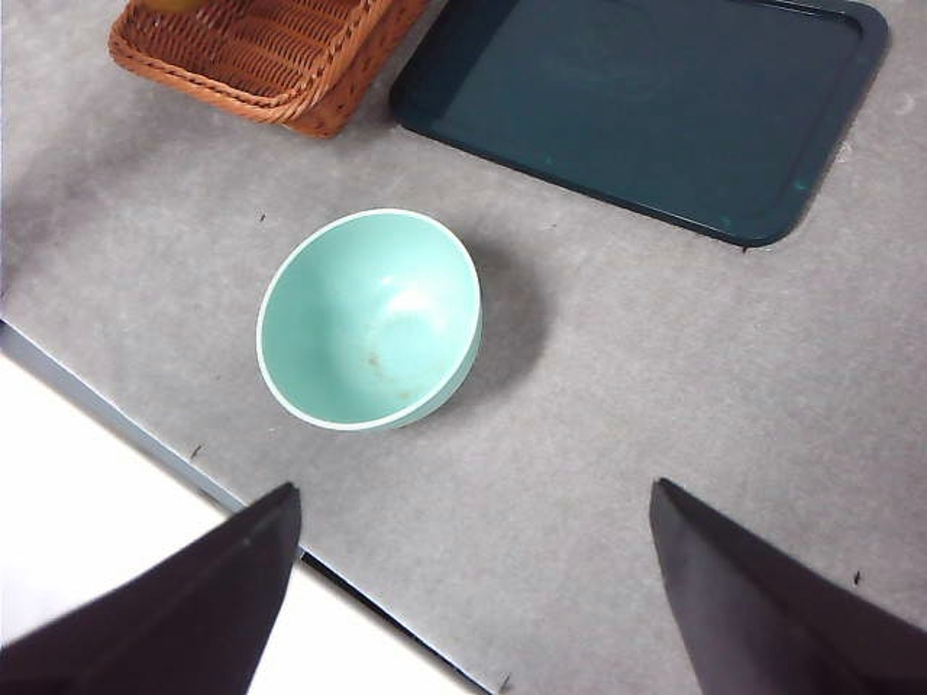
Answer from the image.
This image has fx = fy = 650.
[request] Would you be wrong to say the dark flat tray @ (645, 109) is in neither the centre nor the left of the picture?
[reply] No.
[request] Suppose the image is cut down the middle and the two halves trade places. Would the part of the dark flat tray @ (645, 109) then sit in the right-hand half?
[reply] No.
